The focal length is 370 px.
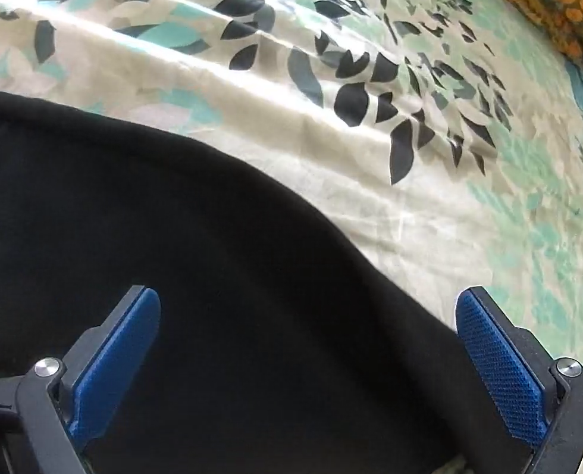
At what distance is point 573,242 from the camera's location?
0.395 m

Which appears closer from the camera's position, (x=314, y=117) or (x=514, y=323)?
(x=314, y=117)

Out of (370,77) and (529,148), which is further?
(529,148)

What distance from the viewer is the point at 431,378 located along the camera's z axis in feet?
0.595

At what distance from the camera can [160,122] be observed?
176 mm

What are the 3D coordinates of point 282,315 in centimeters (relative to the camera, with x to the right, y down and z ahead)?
(-0.5, 3.9, 18.0)

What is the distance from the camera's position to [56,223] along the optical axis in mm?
135

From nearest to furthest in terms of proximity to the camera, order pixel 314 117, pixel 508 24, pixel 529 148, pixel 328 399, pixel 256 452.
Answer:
pixel 256 452, pixel 328 399, pixel 314 117, pixel 529 148, pixel 508 24

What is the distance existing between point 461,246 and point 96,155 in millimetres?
265

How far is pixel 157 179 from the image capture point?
0.535 ft

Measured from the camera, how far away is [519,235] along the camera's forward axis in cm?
33.2

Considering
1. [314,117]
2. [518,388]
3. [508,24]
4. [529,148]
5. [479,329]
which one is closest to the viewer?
[518,388]

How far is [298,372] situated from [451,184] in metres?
0.208

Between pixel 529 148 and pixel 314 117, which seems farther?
pixel 529 148

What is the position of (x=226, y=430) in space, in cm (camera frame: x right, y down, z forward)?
(-3.0, 9.1, 15.4)

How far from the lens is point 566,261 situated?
14.61 inches

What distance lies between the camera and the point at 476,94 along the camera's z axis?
1.214ft

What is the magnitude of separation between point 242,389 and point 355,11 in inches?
12.49

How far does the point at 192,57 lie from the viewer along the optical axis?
0.191 meters

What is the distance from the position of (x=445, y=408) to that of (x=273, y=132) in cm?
19.1

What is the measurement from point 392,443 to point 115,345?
180 millimetres

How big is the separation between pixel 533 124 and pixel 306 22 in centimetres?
38.3

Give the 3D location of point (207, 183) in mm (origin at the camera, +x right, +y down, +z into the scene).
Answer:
(-41, -26, 175)
